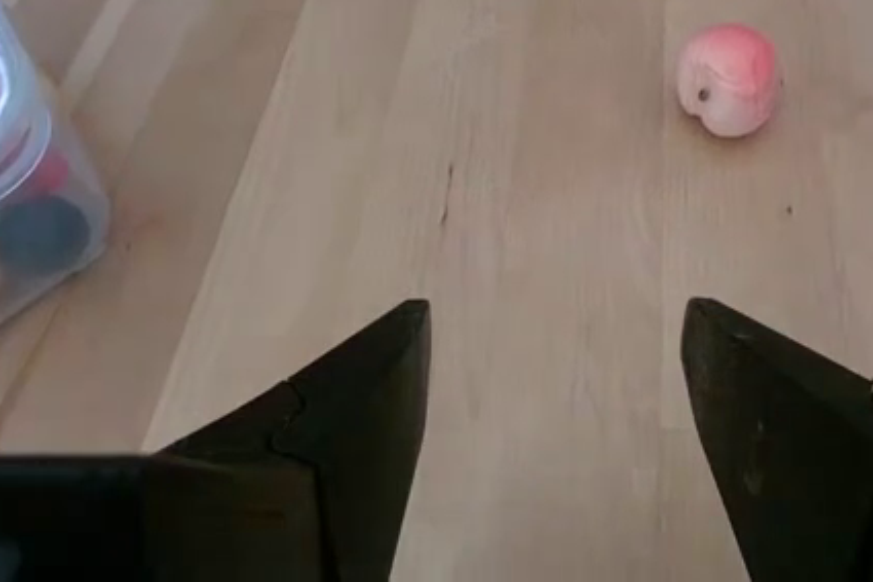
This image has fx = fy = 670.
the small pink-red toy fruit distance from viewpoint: 0.190 m
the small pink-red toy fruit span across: 0.028 m
